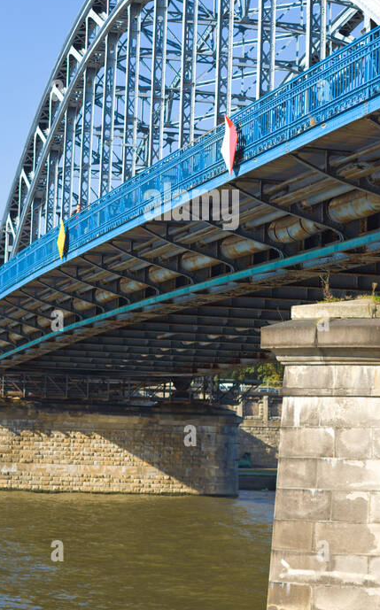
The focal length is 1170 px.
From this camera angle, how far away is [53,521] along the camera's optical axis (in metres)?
40.5

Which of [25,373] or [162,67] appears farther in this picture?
[25,373]

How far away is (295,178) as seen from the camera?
22.6 meters

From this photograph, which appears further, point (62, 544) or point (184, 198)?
point (62, 544)

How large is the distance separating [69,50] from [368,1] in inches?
1505

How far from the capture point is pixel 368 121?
18331mm

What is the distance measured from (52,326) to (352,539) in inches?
1169

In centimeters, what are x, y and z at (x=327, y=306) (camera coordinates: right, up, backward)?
(203, -2, -1732)

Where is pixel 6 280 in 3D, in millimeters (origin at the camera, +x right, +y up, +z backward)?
(-6809, 926, -43483)

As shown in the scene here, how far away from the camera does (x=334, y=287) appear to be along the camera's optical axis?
2976cm

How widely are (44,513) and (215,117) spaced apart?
55.2 feet

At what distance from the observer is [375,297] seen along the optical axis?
1714cm

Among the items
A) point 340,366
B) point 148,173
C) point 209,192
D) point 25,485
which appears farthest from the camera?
point 25,485

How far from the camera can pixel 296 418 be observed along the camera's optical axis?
1727 centimetres

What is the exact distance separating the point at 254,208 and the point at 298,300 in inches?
367

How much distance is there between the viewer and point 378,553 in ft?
52.8

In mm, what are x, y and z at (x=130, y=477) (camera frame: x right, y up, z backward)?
(-2908, -8443, -57829)

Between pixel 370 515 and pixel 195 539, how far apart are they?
66.3 feet

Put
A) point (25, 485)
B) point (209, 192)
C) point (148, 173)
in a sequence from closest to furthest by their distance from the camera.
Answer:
1. point (209, 192)
2. point (148, 173)
3. point (25, 485)

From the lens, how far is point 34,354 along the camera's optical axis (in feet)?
167

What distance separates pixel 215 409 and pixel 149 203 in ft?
111

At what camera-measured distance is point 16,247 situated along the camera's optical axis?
242 feet

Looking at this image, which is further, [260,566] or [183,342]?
[183,342]
